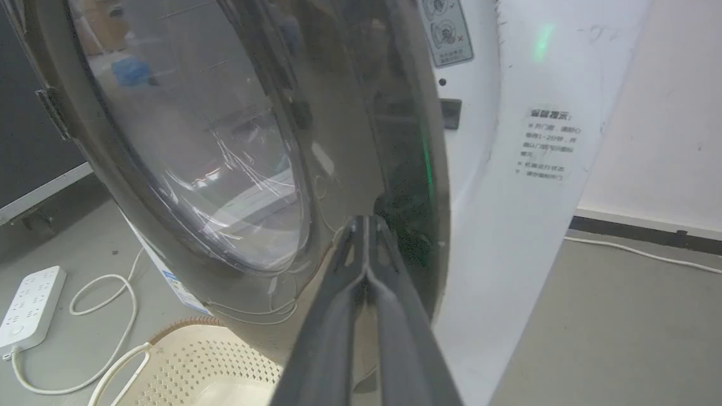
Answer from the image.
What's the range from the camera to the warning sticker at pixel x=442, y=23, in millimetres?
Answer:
Roughly 196 mm.
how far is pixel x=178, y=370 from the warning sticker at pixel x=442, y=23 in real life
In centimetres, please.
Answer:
roughly 59.8 cm
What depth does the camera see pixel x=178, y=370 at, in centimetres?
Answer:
Depth: 49.1 cm.
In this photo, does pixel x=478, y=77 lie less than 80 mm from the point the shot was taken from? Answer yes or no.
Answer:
No
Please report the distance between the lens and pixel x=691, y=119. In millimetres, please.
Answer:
Depth: 567 mm.
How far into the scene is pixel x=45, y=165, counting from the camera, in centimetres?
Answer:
84.8 cm from the camera.
